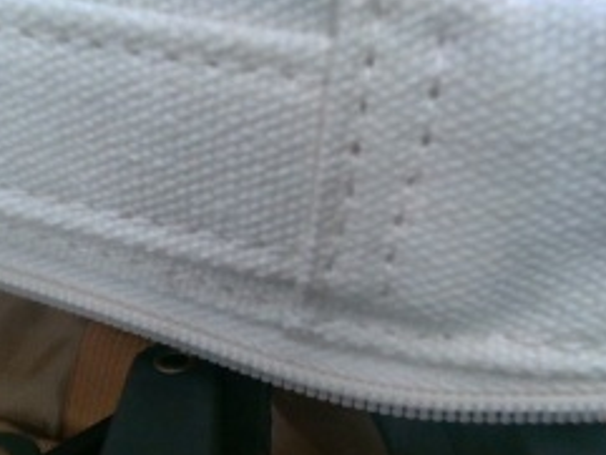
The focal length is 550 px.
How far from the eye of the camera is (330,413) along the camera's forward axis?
0.089 m

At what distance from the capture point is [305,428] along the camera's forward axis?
8.8 cm

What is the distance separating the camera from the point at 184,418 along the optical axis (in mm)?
62

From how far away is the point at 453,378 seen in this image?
0.058 metres

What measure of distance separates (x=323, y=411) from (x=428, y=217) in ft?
0.153

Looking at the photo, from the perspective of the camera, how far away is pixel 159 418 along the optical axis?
63mm

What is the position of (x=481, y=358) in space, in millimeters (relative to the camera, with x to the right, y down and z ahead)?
(18, 14, 57)

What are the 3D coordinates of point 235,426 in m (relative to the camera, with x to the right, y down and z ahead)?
(-0.010, 0.028, 0.077)

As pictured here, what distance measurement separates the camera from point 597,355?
58 mm

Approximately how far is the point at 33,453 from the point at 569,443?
6.0cm

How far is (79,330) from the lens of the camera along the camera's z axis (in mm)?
96

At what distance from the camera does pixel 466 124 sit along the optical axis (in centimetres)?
5.3

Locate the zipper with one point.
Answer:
(260,358)
